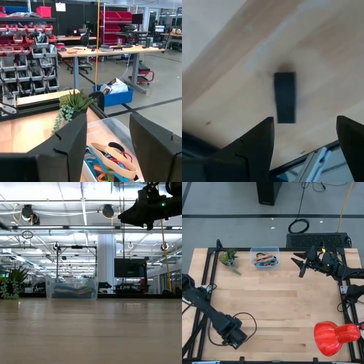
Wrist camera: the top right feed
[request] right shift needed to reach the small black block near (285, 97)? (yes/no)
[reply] no
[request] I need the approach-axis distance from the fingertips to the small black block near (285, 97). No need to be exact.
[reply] 5 cm ahead.
